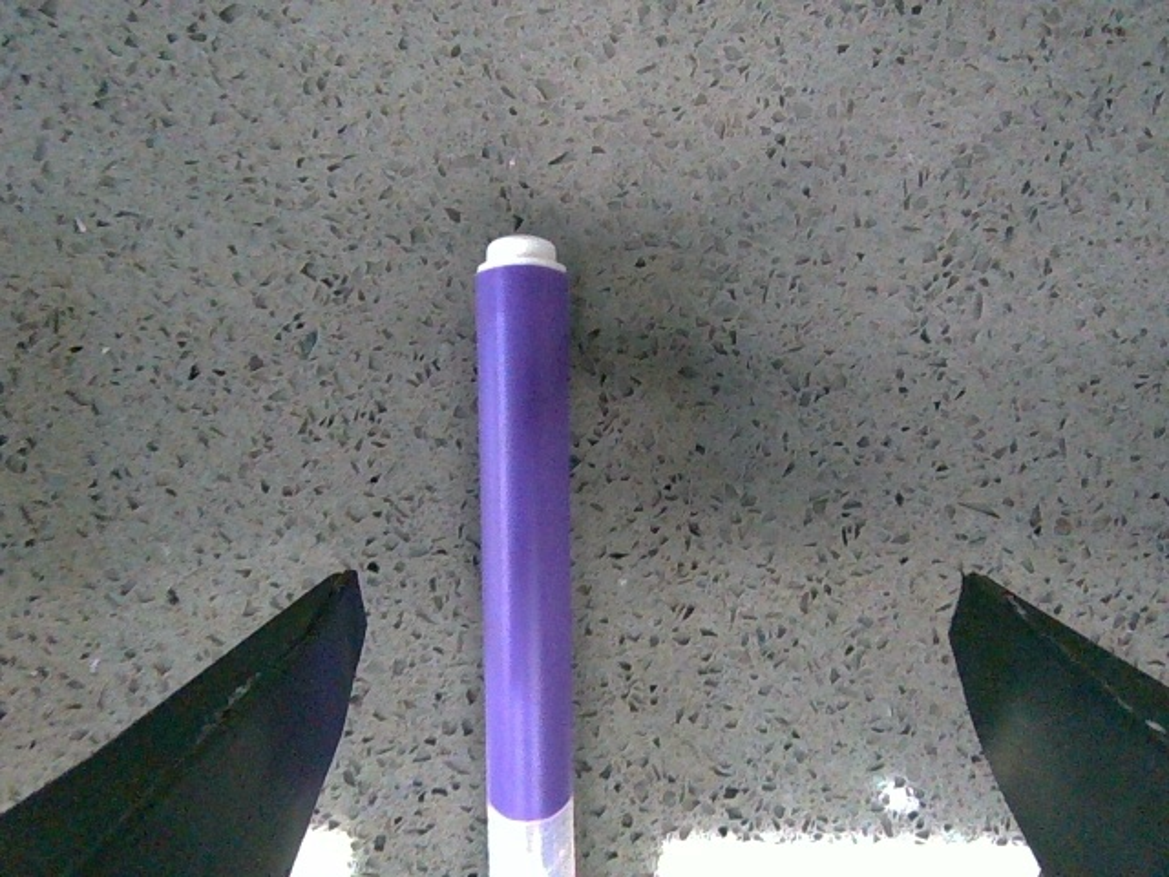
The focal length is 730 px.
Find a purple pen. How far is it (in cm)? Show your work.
Pixel: (521, 282)
Opposite edges: (483, 556), (569, 556)
Size in pixels = 569 - 483 = 86 px
True size ~ 1.5 cm
Distance from the camera = focal length * true size / size in pixels = 730 * 1.5 / 86 = 12.7 cm
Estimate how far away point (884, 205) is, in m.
0.138
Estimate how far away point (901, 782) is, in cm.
14.0
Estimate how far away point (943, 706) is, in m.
0.140
